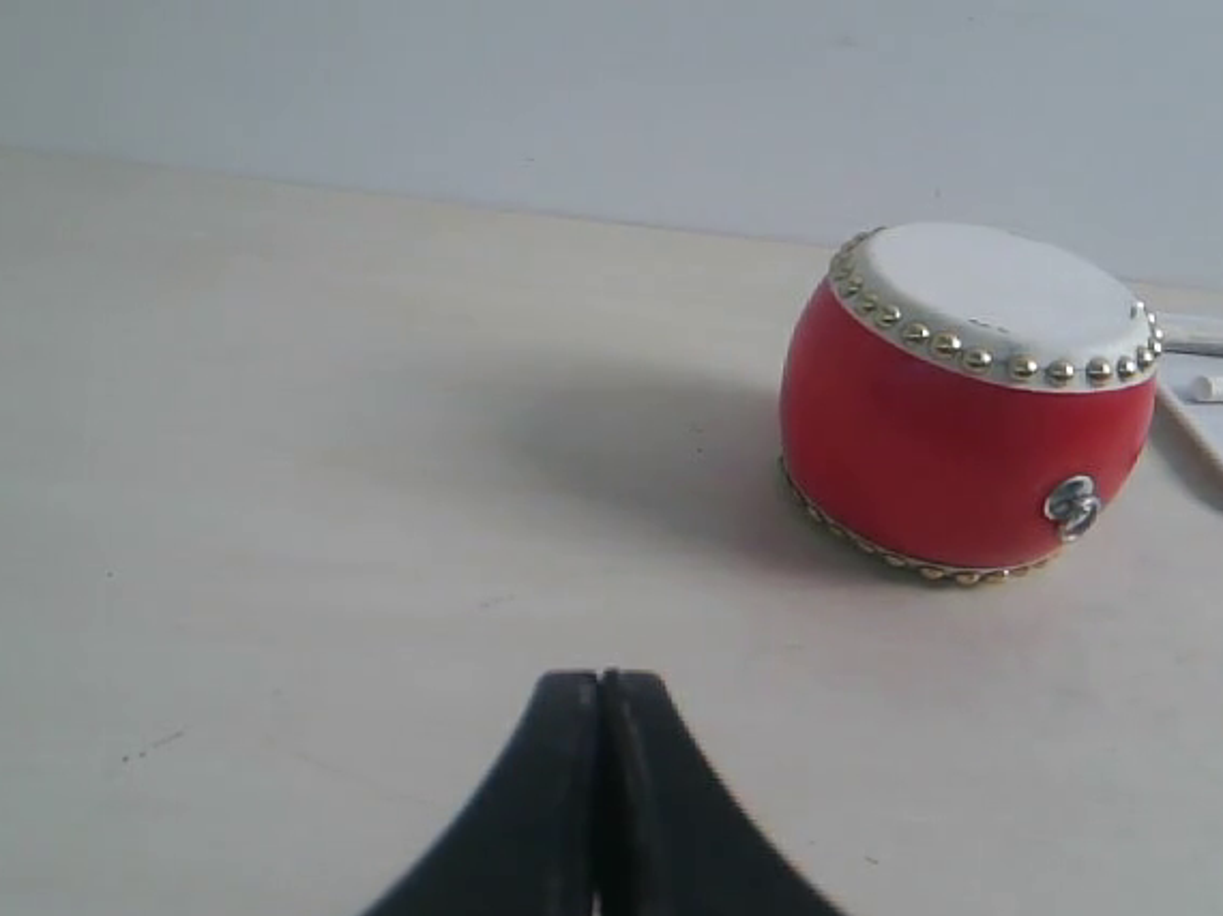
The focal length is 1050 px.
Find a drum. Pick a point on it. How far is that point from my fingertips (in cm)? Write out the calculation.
Where the fingertips would meet: at (613, 748), depth ≈ 12.0 cm
Drum: at (968, 395), depth ≈ 35.4 cm
Forward = object depth - fingertip depth = 35.4 - 12.0 = 23.4 cm
Right of the fingertips ≈ 12.2 cm
Down from the fingertips ≈ -5.6 cm
Distance = √(forward² + right² + down²) = √(23.4² + 12.2² + (-5.6)²) = 27.0 cm
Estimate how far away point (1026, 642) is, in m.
0.390
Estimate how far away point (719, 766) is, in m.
0.329
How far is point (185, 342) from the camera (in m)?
0.495
